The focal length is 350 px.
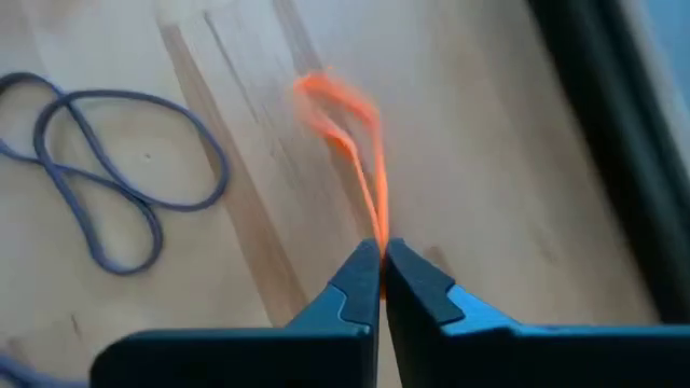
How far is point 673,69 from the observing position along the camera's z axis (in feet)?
0.464

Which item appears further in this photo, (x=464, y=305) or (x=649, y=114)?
(x=649, y=114)

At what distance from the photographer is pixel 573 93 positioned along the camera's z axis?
0.447 ft

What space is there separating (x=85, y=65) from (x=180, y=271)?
84 mm

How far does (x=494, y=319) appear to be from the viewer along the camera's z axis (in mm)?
60

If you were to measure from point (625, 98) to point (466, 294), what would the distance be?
108 mm

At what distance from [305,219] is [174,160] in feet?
0.176

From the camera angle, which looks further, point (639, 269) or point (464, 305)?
point (639, 269)

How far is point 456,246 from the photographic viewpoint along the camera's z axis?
135 millimetres

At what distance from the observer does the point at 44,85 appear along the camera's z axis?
128 mm

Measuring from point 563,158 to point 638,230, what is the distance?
0.126 feet

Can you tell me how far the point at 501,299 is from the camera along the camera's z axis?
0.445 feet

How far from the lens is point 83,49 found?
129mm

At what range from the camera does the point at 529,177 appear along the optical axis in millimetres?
138

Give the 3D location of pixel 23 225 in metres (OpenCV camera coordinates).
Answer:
(-0.120, 0.011, 0.126)

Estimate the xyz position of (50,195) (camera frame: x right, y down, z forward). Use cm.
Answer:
(-11.1, 0.0, 12.7)
